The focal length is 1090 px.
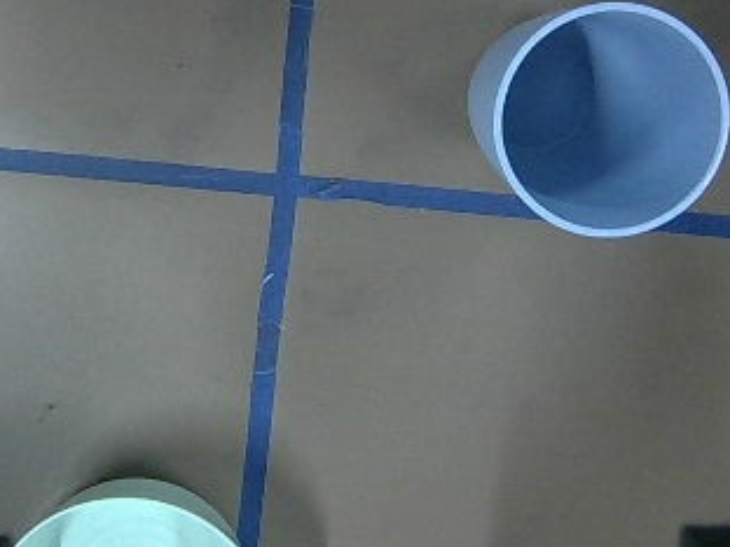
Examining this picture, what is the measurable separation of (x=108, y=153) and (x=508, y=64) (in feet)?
0.598

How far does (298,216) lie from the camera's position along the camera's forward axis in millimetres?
467

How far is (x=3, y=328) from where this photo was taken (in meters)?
0.466

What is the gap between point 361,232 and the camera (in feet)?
1.547

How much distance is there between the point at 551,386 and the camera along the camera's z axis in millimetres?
497

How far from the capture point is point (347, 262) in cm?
47.4

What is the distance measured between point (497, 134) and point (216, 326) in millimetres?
171

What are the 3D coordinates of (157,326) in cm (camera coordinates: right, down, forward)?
(-9.0, 2.3, 47.2)

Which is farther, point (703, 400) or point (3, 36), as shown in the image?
point (703, 400)

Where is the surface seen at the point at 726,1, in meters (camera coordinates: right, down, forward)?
(0.151, -0.115, 0.463)

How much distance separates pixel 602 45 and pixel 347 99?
10.5 cm

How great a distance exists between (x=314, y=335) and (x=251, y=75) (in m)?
0.117

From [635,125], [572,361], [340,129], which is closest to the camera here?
[635,125]

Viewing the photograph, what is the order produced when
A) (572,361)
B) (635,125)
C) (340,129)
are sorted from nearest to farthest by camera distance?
(635,125) < (340,129) < (572,361)

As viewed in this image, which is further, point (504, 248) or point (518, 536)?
point (518, 536)

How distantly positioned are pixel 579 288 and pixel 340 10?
160 mm

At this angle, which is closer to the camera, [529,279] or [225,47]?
[225,47]

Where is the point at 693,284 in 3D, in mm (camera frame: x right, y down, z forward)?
(142, 4, 492)

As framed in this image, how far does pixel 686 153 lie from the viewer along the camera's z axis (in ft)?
1.269

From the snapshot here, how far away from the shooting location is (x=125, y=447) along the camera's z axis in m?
0.485

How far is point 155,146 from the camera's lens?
453mm

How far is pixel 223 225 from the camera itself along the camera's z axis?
46.4cm

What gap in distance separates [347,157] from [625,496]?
0.200 meters
